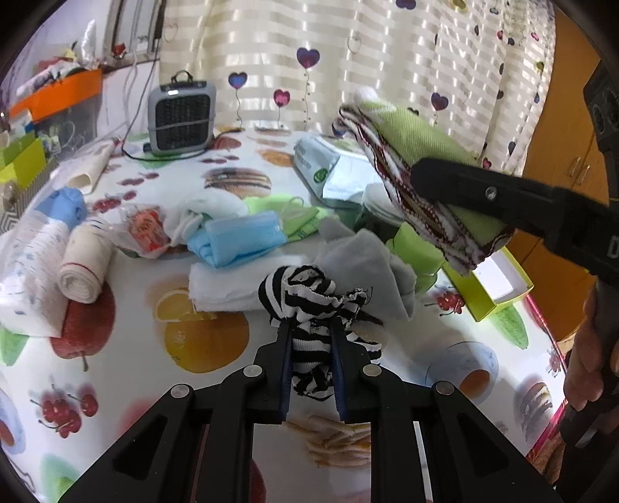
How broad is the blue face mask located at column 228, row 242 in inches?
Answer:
1.3
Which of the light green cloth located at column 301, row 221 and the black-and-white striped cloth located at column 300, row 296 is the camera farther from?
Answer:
light green cloth
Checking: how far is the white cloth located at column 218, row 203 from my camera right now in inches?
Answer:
7.7
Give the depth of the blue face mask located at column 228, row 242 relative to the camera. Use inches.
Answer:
6.3
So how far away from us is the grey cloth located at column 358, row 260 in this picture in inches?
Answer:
6.1
